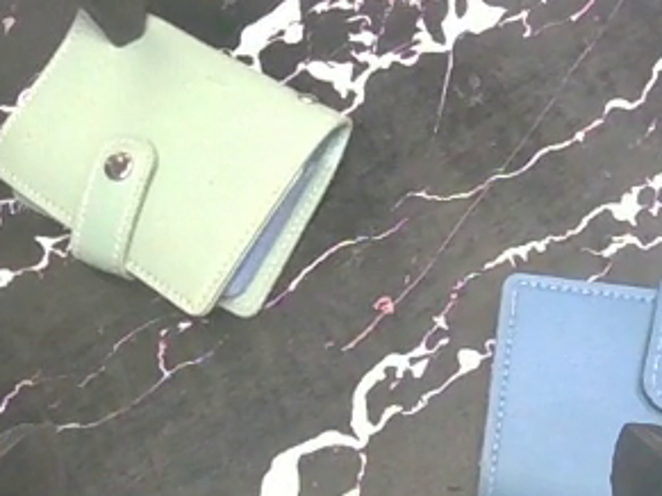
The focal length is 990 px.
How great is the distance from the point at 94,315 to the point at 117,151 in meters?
0.055

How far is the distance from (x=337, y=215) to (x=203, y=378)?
0.069 meters

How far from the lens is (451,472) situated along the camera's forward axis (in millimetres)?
290

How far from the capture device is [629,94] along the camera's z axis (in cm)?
32.4

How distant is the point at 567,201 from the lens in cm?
31.4

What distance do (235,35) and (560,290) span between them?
156 millimetres

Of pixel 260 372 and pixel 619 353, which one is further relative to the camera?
pixel 260 372

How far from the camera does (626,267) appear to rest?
11.91 inches

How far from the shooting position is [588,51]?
1.091ft

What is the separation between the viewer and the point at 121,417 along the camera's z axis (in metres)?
0.316

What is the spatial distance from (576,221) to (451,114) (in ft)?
0.185

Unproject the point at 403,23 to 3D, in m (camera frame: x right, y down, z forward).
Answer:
(0.025, -0.077, 0.350)

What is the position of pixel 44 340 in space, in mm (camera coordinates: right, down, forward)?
(-96, 31, 332)

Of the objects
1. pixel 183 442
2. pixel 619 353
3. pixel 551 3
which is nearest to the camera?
pixel 619 353

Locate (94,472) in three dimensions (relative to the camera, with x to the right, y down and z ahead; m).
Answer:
(-0.076, 0.072, 0.312)

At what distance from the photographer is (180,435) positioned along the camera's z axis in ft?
1.019

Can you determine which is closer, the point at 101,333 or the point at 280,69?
the point at 101,333

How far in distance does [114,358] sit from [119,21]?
112 millimetres

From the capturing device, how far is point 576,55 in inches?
13.10

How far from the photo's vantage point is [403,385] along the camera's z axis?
11.92 inches

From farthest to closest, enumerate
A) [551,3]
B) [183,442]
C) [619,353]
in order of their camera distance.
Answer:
[551,3]
[183,442]
[619,353]

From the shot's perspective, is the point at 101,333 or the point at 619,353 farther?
the point at 101,333

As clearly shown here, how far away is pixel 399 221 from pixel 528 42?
77 mm
